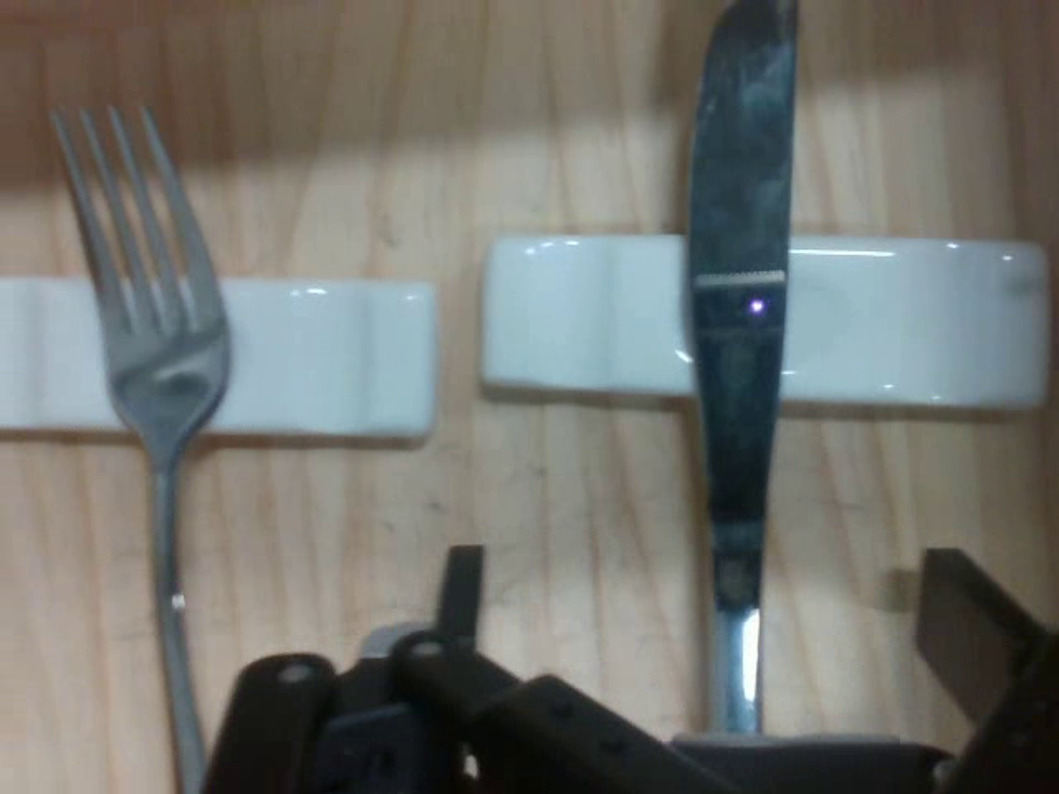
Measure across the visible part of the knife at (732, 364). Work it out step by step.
Physical size ≈ 1.8 cm
Endpoints: (694, 363), (781, 367)
Size in pixels = √((781 - 694)² + (367 - 363)²) = 87 px
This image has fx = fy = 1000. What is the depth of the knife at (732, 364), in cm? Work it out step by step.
Distance = focal length · physical size / size in pixels = 1000 · 1.8 / 87 = 20.7 cm
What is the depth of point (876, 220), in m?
0.219
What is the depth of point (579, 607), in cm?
22.5
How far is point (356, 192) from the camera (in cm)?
23.0
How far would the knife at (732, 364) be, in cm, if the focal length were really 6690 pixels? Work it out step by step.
Distance = focal length · physical size / size in pixels = 6690 · 1.8 / 87 = 138.4 cm
